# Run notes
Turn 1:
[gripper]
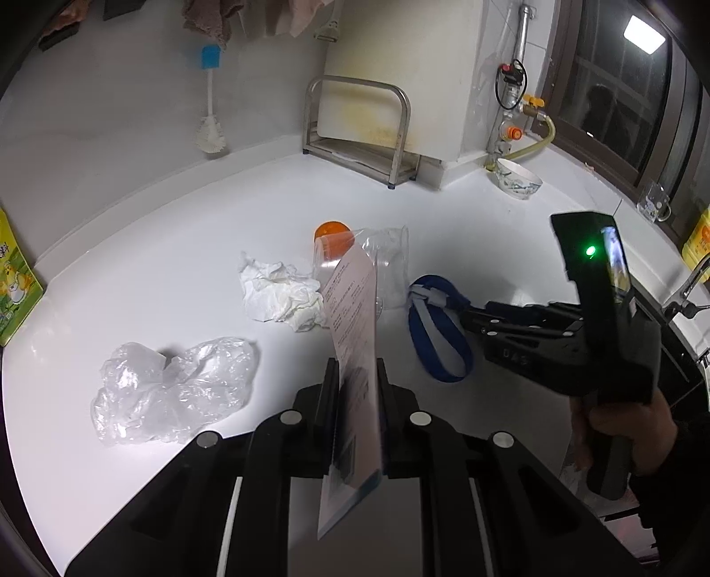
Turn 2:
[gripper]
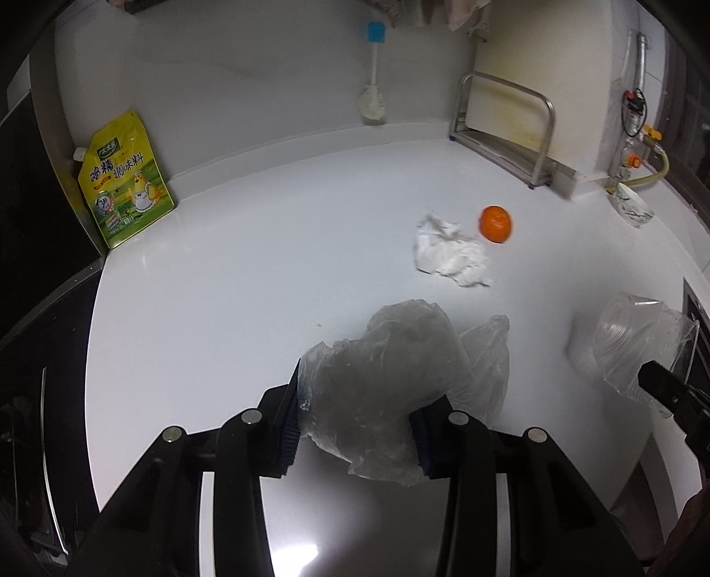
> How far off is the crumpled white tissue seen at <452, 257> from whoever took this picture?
22.4 cm.
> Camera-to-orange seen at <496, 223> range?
26.2 cm.
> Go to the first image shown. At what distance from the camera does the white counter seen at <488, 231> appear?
37.5 cm.
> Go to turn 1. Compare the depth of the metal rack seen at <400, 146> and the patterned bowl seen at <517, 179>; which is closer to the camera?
The metal rack.
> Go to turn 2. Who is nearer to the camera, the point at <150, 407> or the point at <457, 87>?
The point at <150, 407>.
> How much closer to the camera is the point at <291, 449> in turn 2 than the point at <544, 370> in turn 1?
4.8 cm.
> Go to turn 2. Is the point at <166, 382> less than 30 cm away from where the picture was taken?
Yes.
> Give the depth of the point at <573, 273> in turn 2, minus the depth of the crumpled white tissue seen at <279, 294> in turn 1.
4.0 cm.
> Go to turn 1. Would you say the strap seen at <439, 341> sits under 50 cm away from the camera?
Yes.
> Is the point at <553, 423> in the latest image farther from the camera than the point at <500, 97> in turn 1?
No.
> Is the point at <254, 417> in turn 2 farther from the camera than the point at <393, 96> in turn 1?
No.
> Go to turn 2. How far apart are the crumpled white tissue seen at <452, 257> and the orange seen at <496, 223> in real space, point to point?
9.2 cm.
